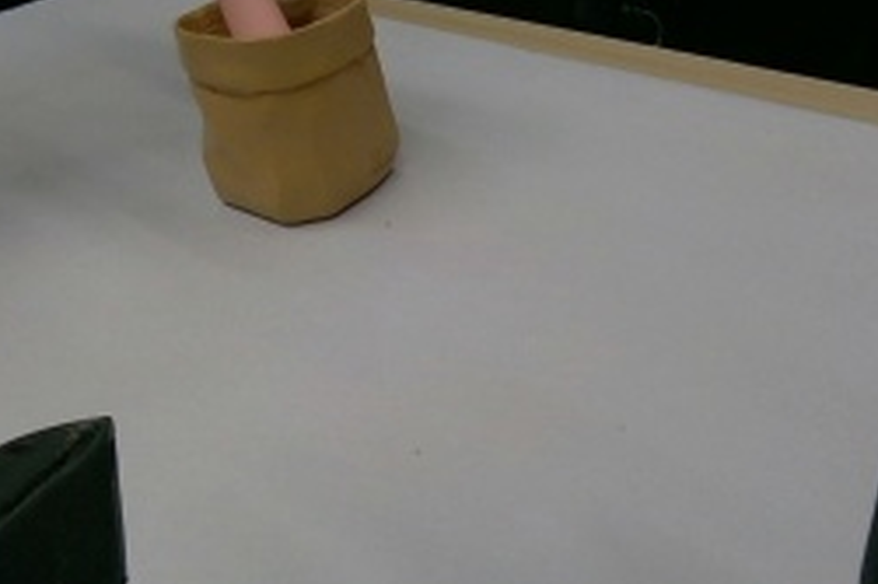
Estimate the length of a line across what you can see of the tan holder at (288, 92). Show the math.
Actual size ≈ 7.5 cm
Edge pixels: (203, 125), (383, 84)
Size in the image = √((383 − 203)² + (125 − 84)²) = 185 px
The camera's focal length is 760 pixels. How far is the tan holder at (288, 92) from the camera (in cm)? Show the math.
Distance from the camera = focal length × actual size / size in the image = 760 × 7.5 / 185 = 30.8 cm
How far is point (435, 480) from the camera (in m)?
0.215
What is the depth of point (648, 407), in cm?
23.0
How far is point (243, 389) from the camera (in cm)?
24.8
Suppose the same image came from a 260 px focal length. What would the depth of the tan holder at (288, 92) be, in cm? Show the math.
Distance from the camera = focal length × actual size / size in the image = 260 × 7.5 / 185 = 10.5 cm
